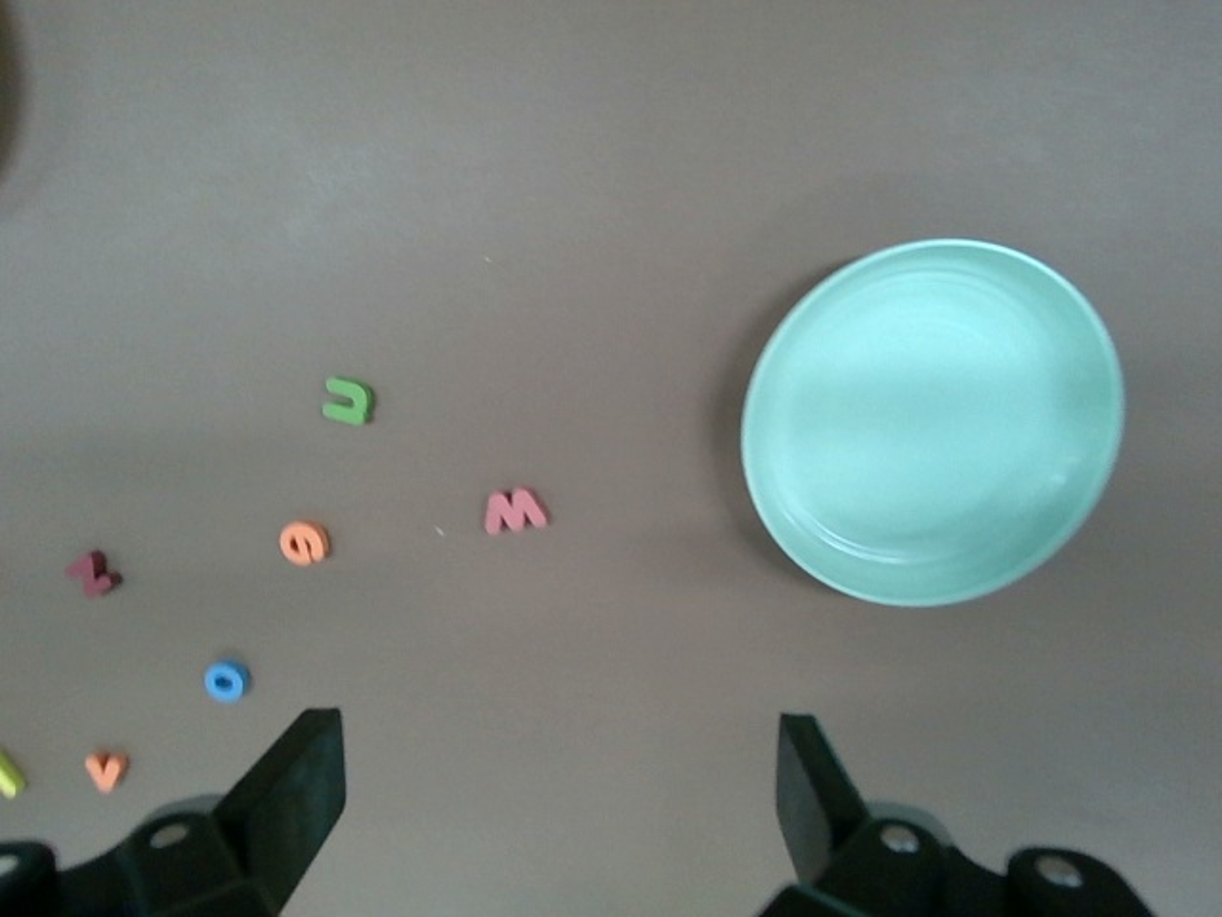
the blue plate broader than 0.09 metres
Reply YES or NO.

YES

